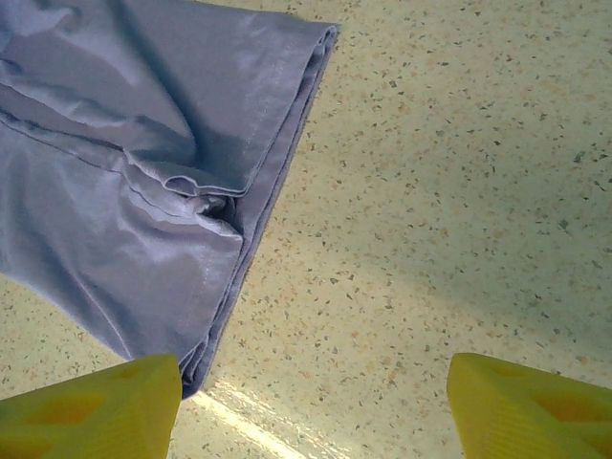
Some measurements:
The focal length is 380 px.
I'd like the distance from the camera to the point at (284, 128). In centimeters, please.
About 22 cm from the camera.
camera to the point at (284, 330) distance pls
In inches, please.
Depth: 8 in.
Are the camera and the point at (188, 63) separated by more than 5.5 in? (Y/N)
Y.
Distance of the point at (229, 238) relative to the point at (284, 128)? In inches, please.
3 in
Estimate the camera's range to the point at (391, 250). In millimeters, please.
Estimated at 191 mm.
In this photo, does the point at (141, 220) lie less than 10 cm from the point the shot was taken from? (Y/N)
N.
